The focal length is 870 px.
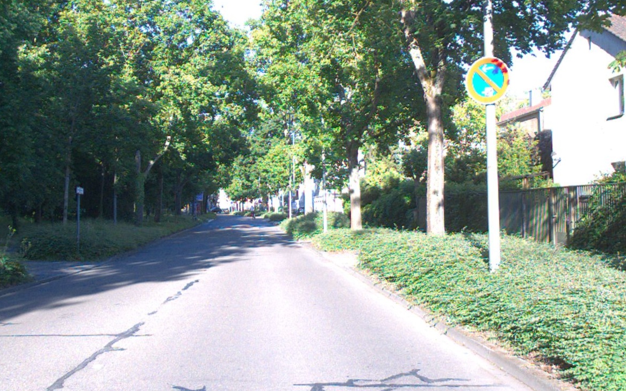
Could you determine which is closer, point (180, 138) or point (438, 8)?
point (438, 8)

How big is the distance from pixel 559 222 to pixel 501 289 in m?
13.4

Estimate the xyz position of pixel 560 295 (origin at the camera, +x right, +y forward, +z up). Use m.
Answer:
(2.39, 8.48, -0.92)

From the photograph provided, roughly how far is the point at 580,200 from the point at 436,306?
10253 mm

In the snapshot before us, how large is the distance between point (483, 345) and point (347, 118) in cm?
2344

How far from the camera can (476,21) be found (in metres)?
17.3

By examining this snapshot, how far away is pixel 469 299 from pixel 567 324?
3.15 meters

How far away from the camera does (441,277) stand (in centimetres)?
1304

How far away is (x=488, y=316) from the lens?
34.2ft

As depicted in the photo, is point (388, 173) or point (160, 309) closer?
point (160, 309)

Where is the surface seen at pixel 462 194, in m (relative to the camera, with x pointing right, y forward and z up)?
(5.60, 32.65, 0.03)

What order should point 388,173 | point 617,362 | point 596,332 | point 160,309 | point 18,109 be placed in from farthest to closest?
1. point 388,173
2. point 18,109
3. point 160,309
4. point 596,332
5. point 617,362

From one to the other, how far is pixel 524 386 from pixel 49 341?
18.8ft

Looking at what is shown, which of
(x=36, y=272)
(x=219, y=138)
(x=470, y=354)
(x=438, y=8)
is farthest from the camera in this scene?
(x=219, y=138)

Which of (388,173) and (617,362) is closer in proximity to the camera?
(617,362)

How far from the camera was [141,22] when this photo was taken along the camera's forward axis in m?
53.4

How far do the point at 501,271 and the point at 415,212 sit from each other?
1215 inches

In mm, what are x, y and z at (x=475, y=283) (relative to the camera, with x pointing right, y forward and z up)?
(2062, 11095, -1065)

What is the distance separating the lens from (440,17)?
17238 millimetres

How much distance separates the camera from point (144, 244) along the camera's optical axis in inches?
1485

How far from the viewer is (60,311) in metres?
13.5

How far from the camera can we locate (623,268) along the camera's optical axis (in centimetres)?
940

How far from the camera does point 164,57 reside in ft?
163
